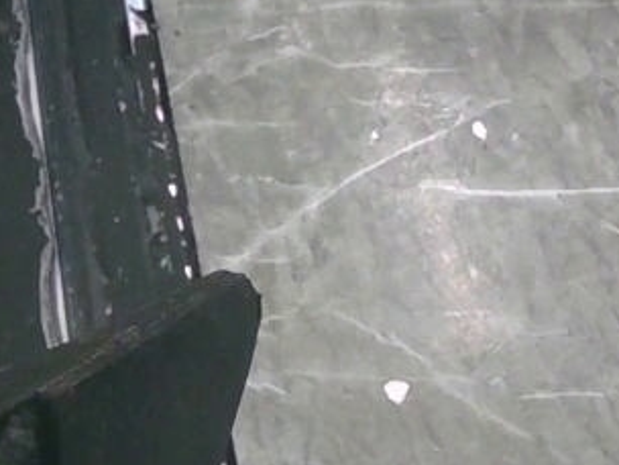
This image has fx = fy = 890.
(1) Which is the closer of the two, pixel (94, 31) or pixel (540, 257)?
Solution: pixel (540, 257)
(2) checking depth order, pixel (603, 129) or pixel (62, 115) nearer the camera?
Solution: pixel (603, 129)
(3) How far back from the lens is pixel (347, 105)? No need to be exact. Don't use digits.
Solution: thirty-eight centimetres
